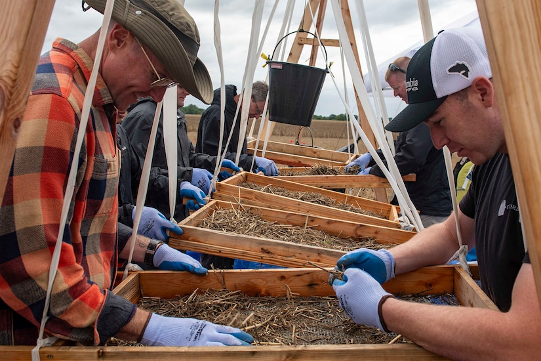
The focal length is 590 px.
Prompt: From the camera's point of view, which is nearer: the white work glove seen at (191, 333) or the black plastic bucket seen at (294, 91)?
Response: Depth-wise, of the white work glove seen at (191, 333) and the black plastic bucket seen at (294, 91), the nearer is the white work glove.

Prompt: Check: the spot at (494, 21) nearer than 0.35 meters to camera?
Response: No

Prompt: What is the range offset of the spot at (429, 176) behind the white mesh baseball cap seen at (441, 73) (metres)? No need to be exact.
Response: From the camera, the spot at (429, 176) is more distant than the white mesh baseball cap seen at (441, 73) by 1.7 meters.

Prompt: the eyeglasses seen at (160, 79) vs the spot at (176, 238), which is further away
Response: Between the eyeglasses seen at (160, 79) and the spot at (176, 238), the more distant from the lens is the spot at (176, 238).

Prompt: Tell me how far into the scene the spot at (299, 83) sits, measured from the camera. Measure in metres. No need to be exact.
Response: The depth at the spot at (299, 83) is 2.8 meters.

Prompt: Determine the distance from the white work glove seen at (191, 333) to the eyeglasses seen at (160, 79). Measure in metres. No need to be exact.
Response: Going straight from the white work glove seen at (191, 333) to the eyeglasses seen at (160, 79) covers 0.5 meters.

